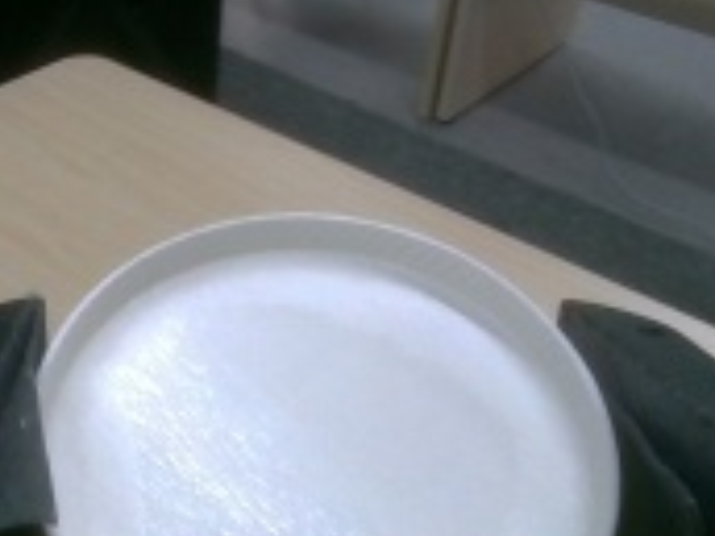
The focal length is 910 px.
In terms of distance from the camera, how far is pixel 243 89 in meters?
1.981

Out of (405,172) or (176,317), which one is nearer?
(176,317)

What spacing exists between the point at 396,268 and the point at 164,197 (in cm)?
43.2

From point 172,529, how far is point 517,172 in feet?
5.777

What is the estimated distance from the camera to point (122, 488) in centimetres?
7.6

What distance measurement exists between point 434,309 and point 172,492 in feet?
0.106

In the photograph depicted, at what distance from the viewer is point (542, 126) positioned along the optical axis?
194.6 cm

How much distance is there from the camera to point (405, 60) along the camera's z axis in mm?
2139

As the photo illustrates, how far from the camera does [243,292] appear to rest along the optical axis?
9.1 cm

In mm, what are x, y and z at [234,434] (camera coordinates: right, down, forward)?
(-11, 15, 82)

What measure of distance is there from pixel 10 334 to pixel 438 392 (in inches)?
1.63

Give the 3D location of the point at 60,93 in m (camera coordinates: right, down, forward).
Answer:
(-0.200, -0.118, 0.590)

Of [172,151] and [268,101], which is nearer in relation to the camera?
[172,151]

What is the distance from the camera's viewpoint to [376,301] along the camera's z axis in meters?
0.093

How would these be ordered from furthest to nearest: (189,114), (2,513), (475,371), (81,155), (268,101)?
(268,101) → (189,114) → (81,155) → (475,371) → (2,513)

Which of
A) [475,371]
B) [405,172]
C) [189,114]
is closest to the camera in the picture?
[475,371]

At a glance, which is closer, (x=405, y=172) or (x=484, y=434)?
(x=484, y=434)

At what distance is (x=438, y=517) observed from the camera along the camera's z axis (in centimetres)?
7.9

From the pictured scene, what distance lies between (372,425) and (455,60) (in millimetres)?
1854

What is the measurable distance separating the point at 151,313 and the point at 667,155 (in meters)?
1.928

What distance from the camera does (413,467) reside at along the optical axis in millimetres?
82

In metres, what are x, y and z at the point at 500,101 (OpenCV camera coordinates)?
(0.296, -0.354, 2.015)

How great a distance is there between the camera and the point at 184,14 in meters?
1.341
